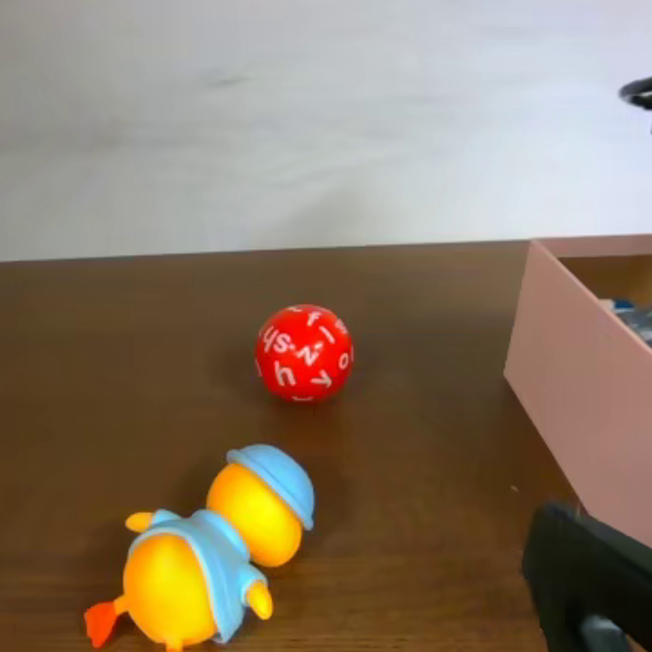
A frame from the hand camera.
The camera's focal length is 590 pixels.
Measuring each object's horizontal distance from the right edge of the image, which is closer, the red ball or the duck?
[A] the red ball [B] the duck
A
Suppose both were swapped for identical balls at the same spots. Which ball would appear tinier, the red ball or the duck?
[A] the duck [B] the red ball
B
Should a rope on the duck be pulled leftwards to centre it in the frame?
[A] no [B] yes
A
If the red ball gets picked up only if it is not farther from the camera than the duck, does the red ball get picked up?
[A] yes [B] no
B
